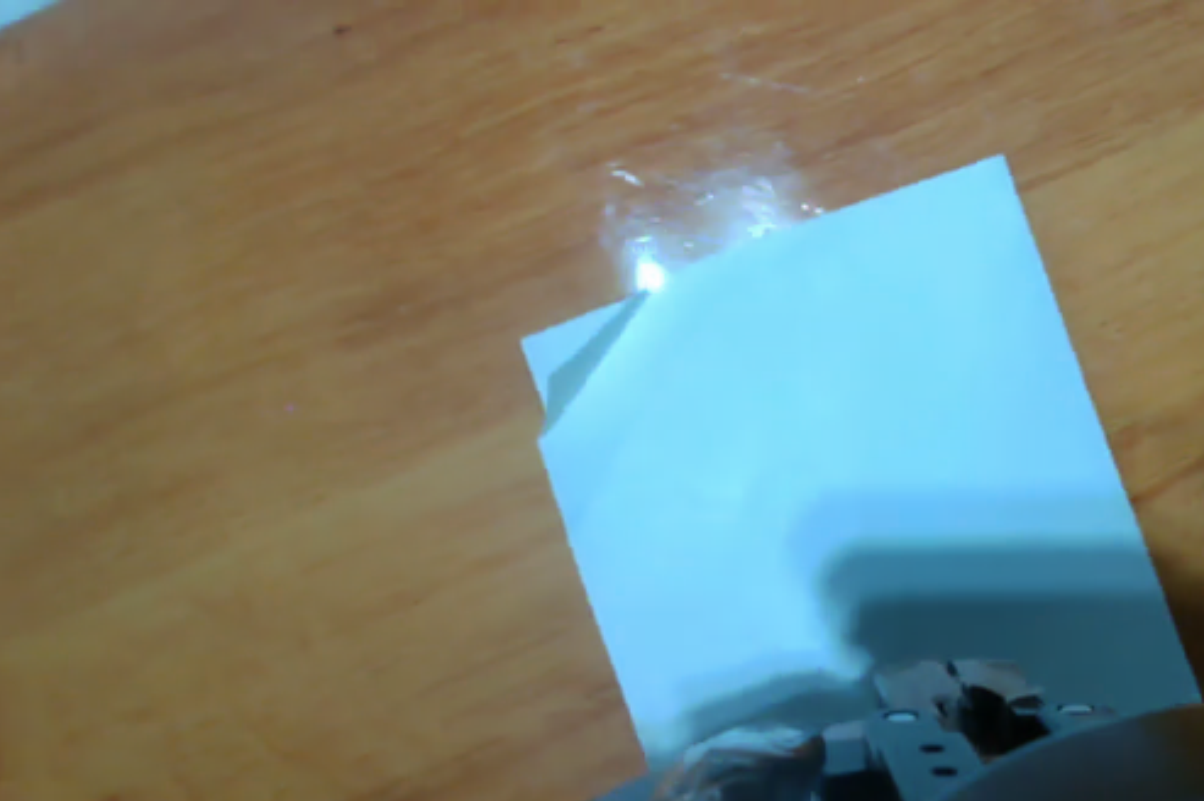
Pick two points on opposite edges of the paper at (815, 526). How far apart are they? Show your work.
Real size: about 15.1 cm
Edge pixels: (594, 607), (1097, 425)
Size in pixels = sqrt((1097 - 594)^2 + (607 - 425)^2) = 535 px
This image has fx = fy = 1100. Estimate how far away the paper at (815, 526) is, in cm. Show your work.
Distance from the camera = focal length * real size / size in pixels = 1100 * 15.1 / 535 = 31.0 cm
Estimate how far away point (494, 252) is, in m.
0.313
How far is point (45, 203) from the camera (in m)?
0.312
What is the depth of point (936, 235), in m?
0.311
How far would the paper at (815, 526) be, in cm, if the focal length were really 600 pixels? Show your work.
Distance from the camera = focal length * real size / size in pixels = 600 * 15.1 / 535 = 16.9 cm
